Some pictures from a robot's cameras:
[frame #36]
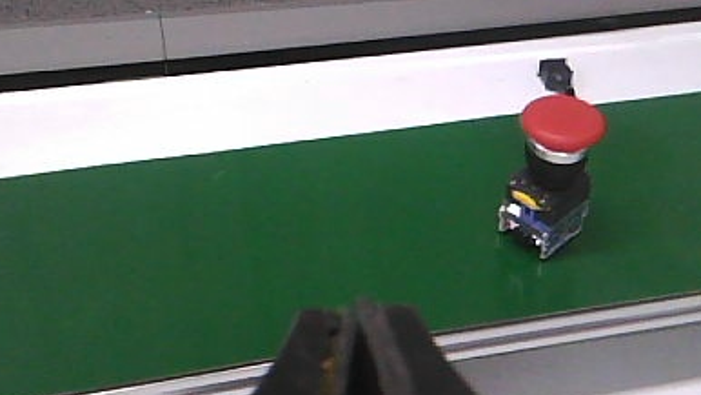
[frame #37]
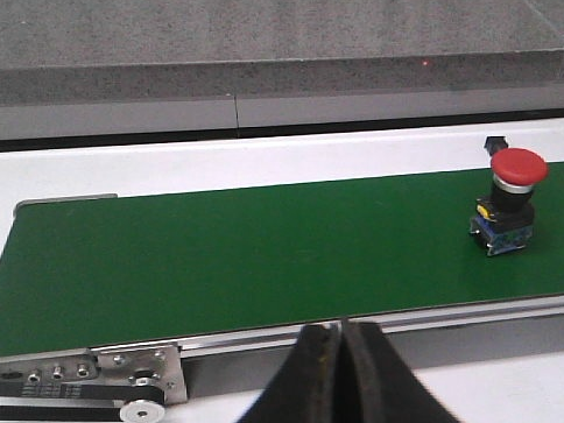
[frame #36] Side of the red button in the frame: right.
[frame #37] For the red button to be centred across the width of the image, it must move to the left.
